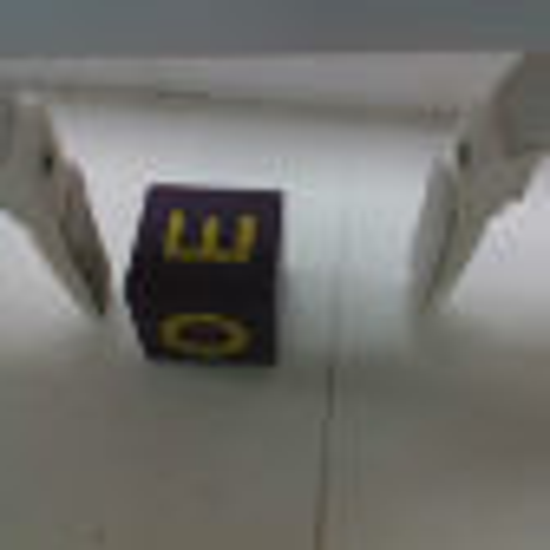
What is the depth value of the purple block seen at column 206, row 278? It's 154 mm away.
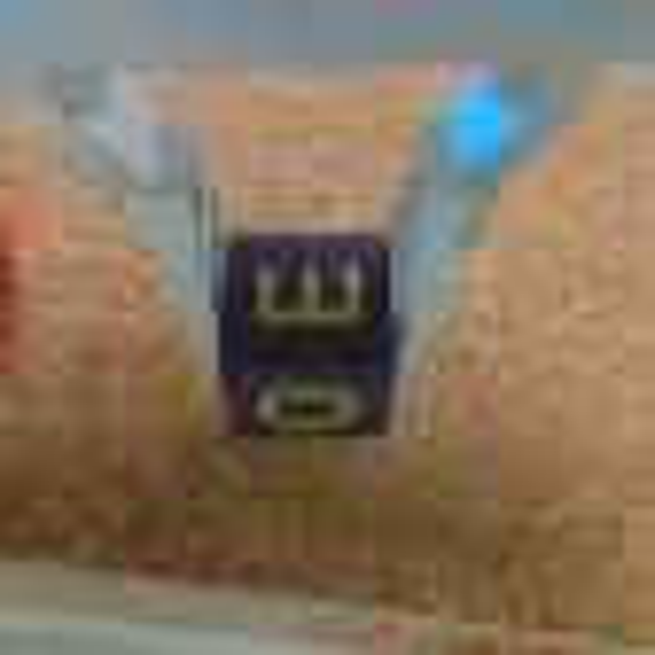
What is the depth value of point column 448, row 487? It's 225 mm away.
